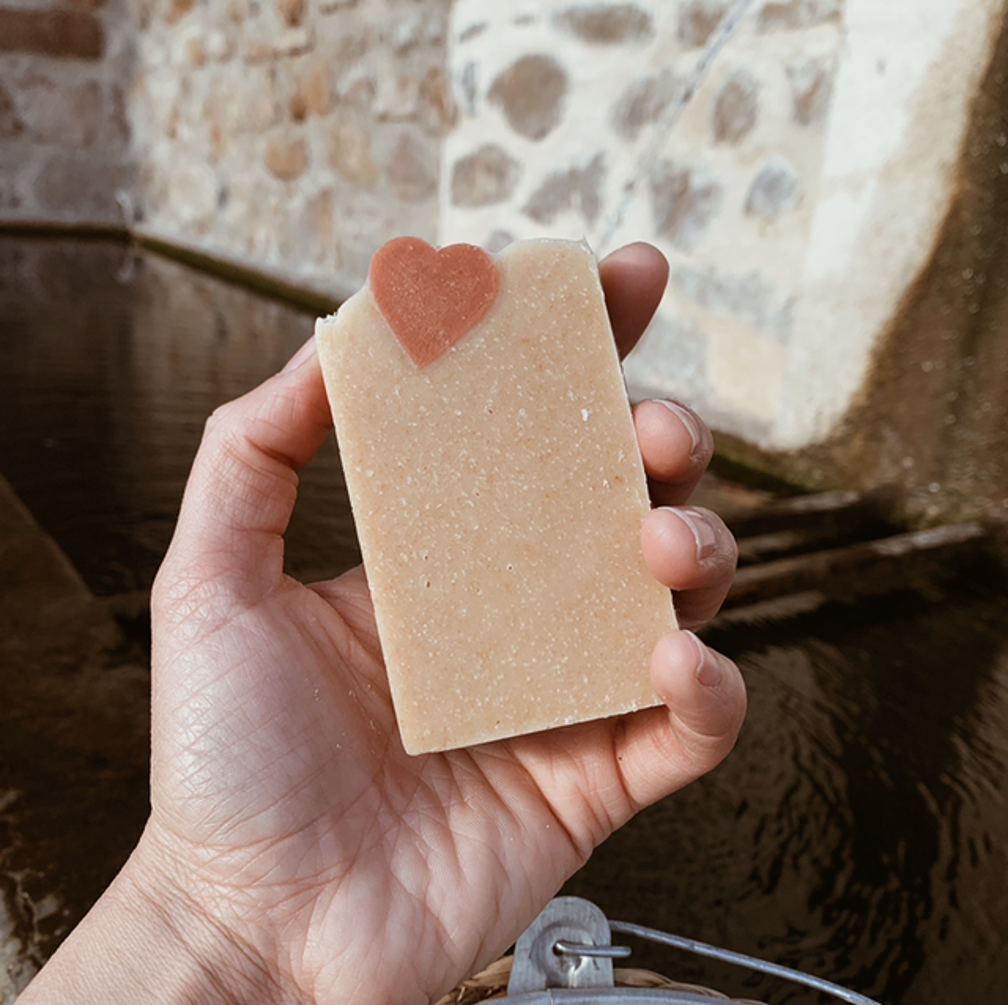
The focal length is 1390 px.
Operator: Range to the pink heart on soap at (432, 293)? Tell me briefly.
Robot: From the viewpoint of this photo, the pink heart on soap at (432, 293) is 23.1cm away.
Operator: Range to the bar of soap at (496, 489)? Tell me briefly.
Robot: From the viewpoint of this photo, the bar of soap at (496, 489) is 23.1cm away.
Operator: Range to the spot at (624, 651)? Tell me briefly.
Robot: From the viewpoint of this photo, the spot at (624, 651) is 23.1cm away.
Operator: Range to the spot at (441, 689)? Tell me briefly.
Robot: From the viewpoint of this photo, the spot at (441, 689) is 22.9cm away.
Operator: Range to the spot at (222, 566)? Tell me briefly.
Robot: From the viewpoint of this photo, the spot at (222, 566) is 23.8cm away.
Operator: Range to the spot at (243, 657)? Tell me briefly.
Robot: From the viewpoint of this photo, the spot at (243, 657) is 23.3cm away.
